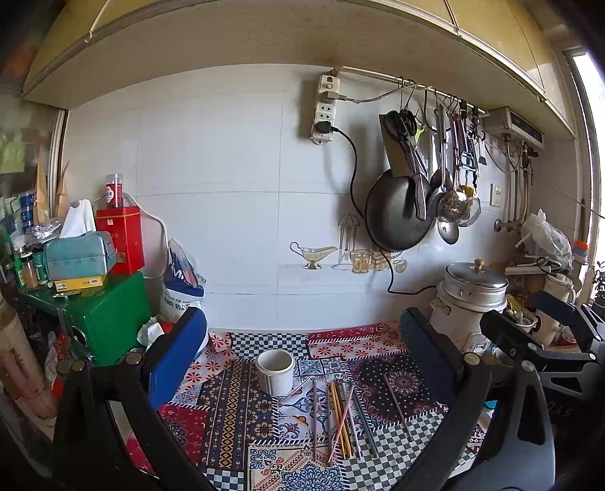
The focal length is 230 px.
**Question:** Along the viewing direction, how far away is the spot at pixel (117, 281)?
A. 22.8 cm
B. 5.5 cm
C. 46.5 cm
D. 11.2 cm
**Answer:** C

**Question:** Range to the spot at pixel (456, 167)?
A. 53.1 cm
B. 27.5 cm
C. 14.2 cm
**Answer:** A

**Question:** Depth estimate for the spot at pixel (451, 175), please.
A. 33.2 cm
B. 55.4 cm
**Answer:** B

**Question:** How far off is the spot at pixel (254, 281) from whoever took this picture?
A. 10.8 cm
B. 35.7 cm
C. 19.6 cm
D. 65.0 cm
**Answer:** D

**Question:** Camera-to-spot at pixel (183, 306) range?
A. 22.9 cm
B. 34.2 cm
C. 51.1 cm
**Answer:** C

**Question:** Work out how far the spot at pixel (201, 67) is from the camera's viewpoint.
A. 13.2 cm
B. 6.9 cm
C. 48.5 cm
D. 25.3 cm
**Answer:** C

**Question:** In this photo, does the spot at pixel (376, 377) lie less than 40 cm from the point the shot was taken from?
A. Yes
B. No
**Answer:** B

